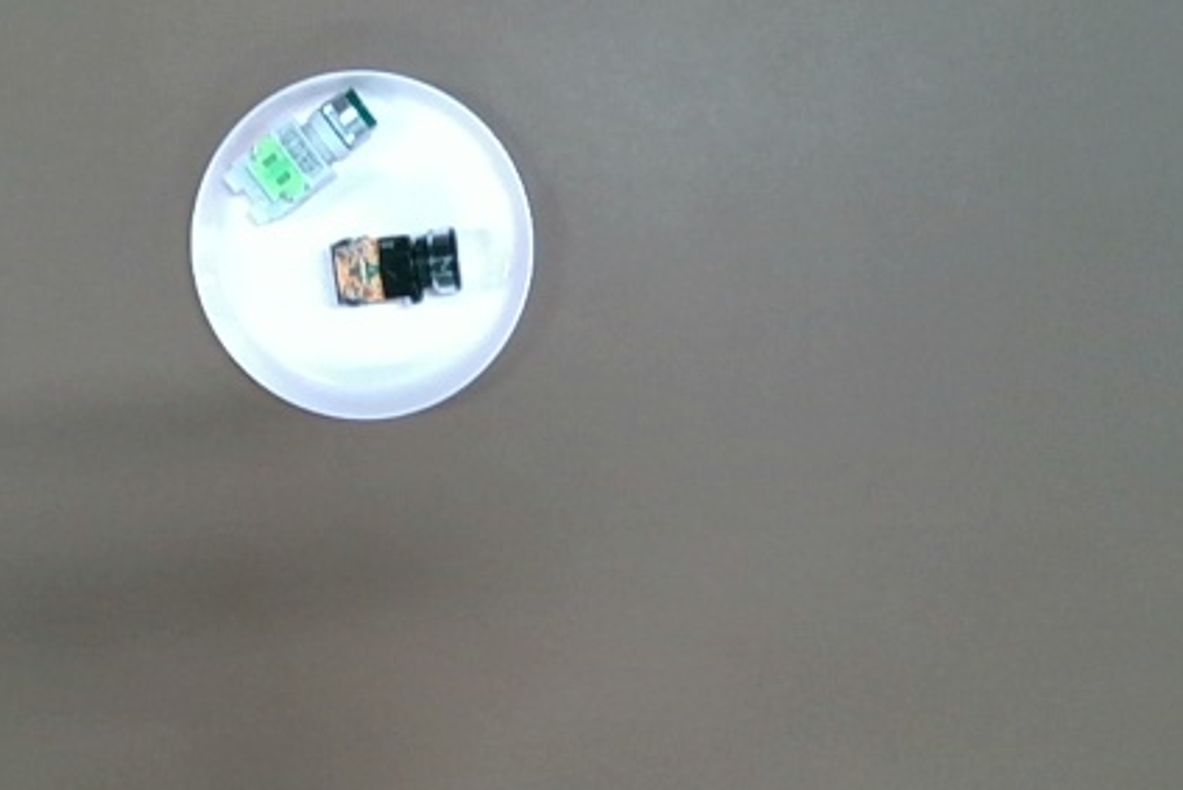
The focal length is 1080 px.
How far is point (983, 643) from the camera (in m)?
0.627
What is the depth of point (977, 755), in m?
0.641
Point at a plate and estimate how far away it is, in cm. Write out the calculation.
Position in the image: (361, 361)
Opposite edges: (362, 71), (362, 420)
Apparent size = 420 - 71 = 349 px
Real size ≈ 18.5 cm
Depth = focal length × real size / apparent size = 1080 × 18.5 / 349 = 57.2 cm
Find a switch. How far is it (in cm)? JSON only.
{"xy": [397, 266], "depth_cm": 57.2}
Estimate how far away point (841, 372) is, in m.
0.599
